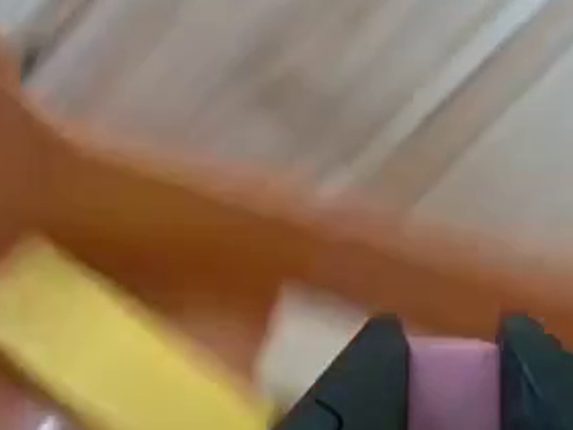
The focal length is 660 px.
Quick one: depth of the spot at (463,7)?
Options: 0.072m | 0.108m | 0.163m
0.163m
Quick one: depth of the spot at (488,140)?
Options: 0.167m | 0.085m
0.167m
Quick one: depth of the spot at (486,66)?
Options: 0.076m | 0.111m | 0.242m | 0.164m
0.164m
Quick one: depth of the spot at (486,72)?
Options: 0.050m | 0.090m | 0.164m | 0.027m
0.164m
Quick one: depth of the spot at (473,205)?
Options: 0.114m | 0.170m
0.170m
Quick one: depth of the spot at (555,74)?
Options: 0.636m | 0.320m | 0.161m
0.161m
